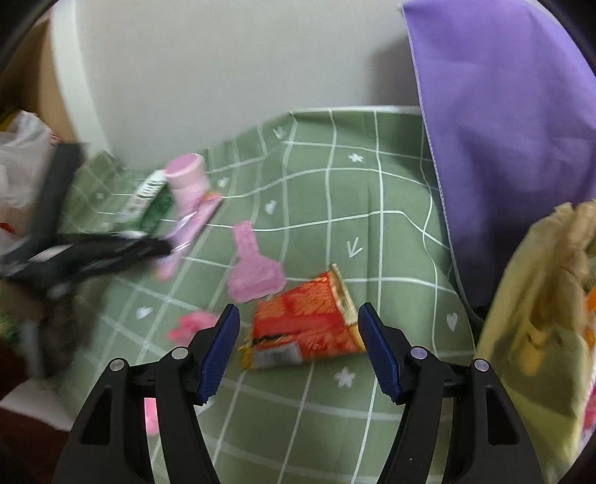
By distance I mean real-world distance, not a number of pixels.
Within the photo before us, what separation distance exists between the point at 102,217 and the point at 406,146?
43.7 cm

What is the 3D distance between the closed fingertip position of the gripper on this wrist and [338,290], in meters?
0.036

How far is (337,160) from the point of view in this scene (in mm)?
193

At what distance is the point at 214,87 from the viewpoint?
0.217 meters

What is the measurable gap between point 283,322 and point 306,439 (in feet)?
0.258

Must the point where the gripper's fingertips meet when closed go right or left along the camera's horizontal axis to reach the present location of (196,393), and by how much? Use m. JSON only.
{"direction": "left", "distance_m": 0.033}

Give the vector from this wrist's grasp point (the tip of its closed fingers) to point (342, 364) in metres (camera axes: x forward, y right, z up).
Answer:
(0.008, 0.028, -0.039)

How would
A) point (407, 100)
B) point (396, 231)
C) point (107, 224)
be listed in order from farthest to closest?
point (107, 224)
point (407, 100)
point (396, 231)

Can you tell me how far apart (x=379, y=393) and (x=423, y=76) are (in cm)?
22.9

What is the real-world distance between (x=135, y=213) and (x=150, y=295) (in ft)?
0.354

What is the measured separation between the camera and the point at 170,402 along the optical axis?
0.048 metres

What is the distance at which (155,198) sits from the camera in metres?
0.236

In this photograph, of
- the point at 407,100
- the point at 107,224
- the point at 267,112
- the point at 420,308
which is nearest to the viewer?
the point at 420,308

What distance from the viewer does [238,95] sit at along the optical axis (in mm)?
224

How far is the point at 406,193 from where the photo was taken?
0.159 m

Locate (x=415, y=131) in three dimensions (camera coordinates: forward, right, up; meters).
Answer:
(0.167, 0.105, 0.107)

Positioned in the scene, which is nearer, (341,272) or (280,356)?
(280,356)

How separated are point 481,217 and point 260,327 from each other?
0.192m

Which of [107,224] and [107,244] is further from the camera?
[107,224]

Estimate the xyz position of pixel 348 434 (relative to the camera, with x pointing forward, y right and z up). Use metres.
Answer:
(0.105, 0.031, -0.113)

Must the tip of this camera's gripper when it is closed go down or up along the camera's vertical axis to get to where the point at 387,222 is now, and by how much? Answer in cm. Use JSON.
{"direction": "up", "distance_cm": 5.6}

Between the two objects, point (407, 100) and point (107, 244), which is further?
point (407, 100)

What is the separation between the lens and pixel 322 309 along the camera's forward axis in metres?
0.142

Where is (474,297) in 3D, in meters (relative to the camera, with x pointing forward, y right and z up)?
(0.149, 0.148, -0.040)

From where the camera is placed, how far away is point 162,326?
0.161 meters

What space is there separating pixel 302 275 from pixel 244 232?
77mm

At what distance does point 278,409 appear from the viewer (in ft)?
0.395
